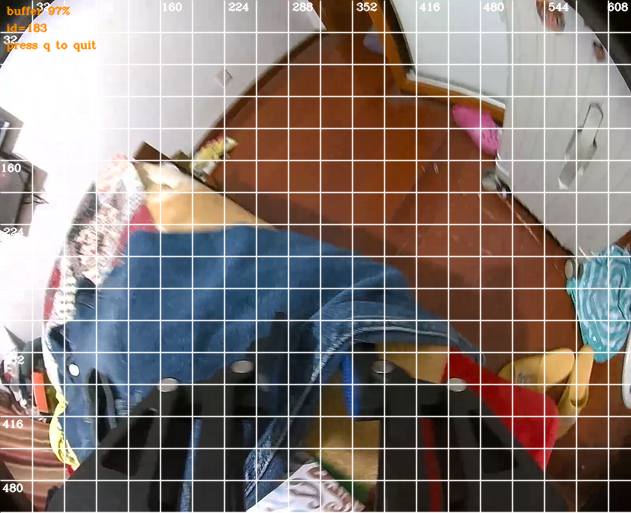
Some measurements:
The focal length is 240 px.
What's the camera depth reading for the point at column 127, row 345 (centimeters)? Approx. 13.2 centimeters.
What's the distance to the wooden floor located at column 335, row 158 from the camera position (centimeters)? Approx. 82.4 centimeters.
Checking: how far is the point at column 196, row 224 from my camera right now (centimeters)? Approx. 20.4 centimeters.
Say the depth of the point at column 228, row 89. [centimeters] Approx. 119.1 centimeters.
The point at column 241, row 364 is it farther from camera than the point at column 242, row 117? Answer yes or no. No.
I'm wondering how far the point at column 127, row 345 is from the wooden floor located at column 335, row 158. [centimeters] Approx. 84.9 centimeters.
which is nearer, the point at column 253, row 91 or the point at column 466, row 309 The point at column 466, row 309.
